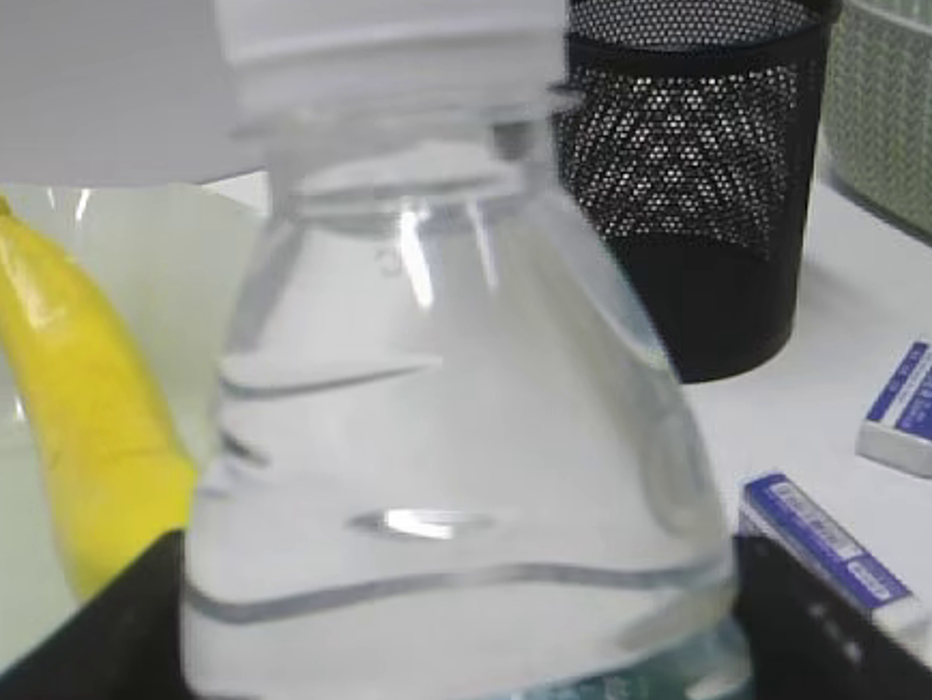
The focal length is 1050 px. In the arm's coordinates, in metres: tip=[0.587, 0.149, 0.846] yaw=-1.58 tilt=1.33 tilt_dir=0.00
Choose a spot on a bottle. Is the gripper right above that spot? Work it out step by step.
Bottle: pixel (464, 655)
Where the gripper would land: below the image
Offset right in the image: about 0.000 m
Offset up in the image: about -0.028 m (as if seen from straight overhead; perspective puts the point's pixel above the landing spot)
Image right, in the arm's axes = (cos(yaw), sin(yaw)) = (cos(-1.58), sin(-1.58)) = (-0.009, -1.000)
Image up, in the arm's axes = (-sin(yaw), cos(yaw)) = (1.000, -0.009)
Move = offset right * image right + offset up * image up = 0.000 * (-0.009, -1.000) + (-0.028) * (1.000, -0.009) = (-0.028, 0.000) m
Target = tip + move = (0.587, 0.149) + (-0.028, 0.000) = (0.559, 0.149) m
Distance to move = sqrt((-0.028)^2 + 0.000^2) = 0.028 m
Lined up (within 0.02 m)? 0.028 >= 0.02, so no
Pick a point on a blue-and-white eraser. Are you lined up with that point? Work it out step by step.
Blue-and-white eraser: pixel (911, 426)
Where the gripper would land: below the image
Offset right in the image: about 0.112 m
Offset up in the image: about 0.129 m
Image right, in the arm's axes = (cos(yaw), sin(yaw)) = (cos(-1.58), sin(-1.58)) = (-0.009, -1.000)
Image up, in the arm's axes = (-sin(yaw), cos(yaw)) = (1.000, -0.009)
Move = offset right * image right + offset up * image up = 0.112 * (-0.009, -1.000) + 0.129 * (1.000, -0.009) = (0.128, -0.113) m
Target = tip + move = (0.587, 0.149) + (0.128, -0.113) = (0.715, 0.036) m
Distance to move = sqrt(0.128^2 + (-0.113)^2) = 0.171 m
Lined up (within 0.02 m)? 0.171 >= 0.02, so no
